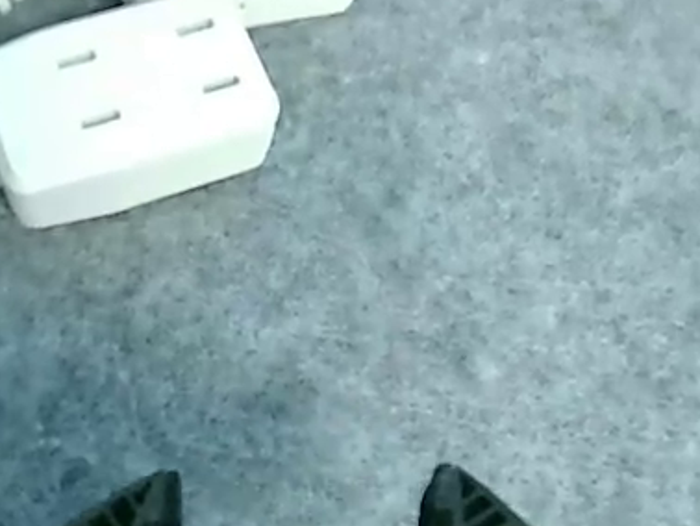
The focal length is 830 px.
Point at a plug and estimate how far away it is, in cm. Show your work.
Pixel: (128, 106)
Endpoints: (77, 21), (136, 206)
Size in the image = √((136 - 77)² + (206 - 21)²) = 194 px
Physical size ≈ 3.3 cm
Depth = focal length · physical size / size in the image = 830 · 3.3 / 194 = 14.1 cm
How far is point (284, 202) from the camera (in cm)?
16.5
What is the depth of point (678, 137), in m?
0.190
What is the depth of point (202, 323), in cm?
15.5
